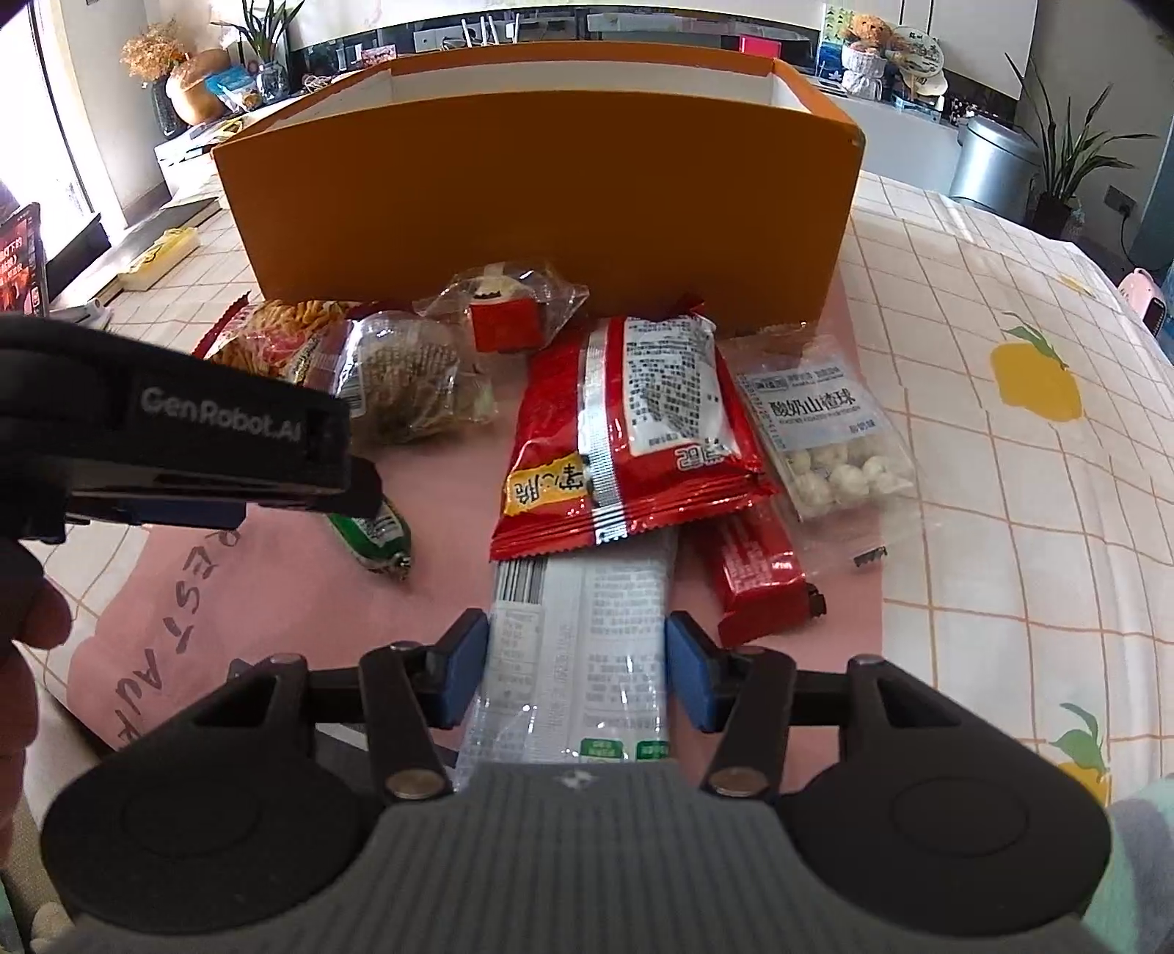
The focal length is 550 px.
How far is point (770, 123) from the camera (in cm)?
15.8
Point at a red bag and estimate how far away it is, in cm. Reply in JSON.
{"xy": [632, 441], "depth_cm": 16.6}
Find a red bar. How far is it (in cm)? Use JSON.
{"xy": [756, 573], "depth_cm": 16.0}
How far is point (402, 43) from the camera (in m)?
1.407
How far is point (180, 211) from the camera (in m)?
0.416
